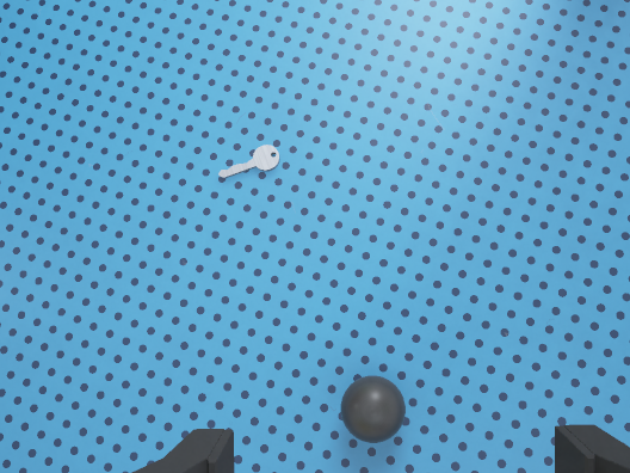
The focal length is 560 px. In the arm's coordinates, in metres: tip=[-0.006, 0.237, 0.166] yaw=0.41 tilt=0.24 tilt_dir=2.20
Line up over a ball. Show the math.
Ball: pixel (372, 409)
Where the gripper would land: (384, 396)
Offset right in the image ≈ -0.007 m
Offset up in the image ≈ -0.007 m
Image right, in the arm's axes = (cos(yaw), sin(yaw)) = (cos(0.41), sin(0.41)) = (0.917, 0.399)
Image up, in the arm's axes = (-sin(yaw), cos(yaw)) = (-0.399, 0.917)
Move = offset right × image right + offset up × image up = -0.007 × (0.917, 0.399) + (-0.007) × (-0.399, 0.917) = (-0.004, -0.009) m
Target = tip + move = (-0.006, 0.237) + (-0.004, -0.009) = (-0.010, 0.228) m
Distance to move = √((-0.004)² + (-0.009)²) = 0.010 m
Lined up already (within 0.02 m)? 0.010 < 0.02, so yes
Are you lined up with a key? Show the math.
Key: pixel (258, 160)
Where the gripper would land: (384, 396)
Offset right in the image ≈ -0.091 m
Offset up in the image ≈ 0.172 m
Image right, in the arm's axes = (cos(yaw), sin(yaw)) = (cos(0.41), sin(0.41)) = (0.917, 0.399)
Image up, in the arm's axes = (-sin(yaw), cos(yaw)) = (-0.399, 0.917)
Move = offset right × image right + offset up × image up = -0.091 × (0.917, 0.399) + 0.172 × (-0.399, 0.917) = (-0.152, 0.121) m
Target = tip + move = (-0.006, 0.237) + (-0.152, 0.121) = (-0.158, 0.358) m
Distance to move = √((-0.152)² + 0.121²) = 0.194 m
Lined up (within 0.02 m)? 0.194 ≥ 0.02, so no
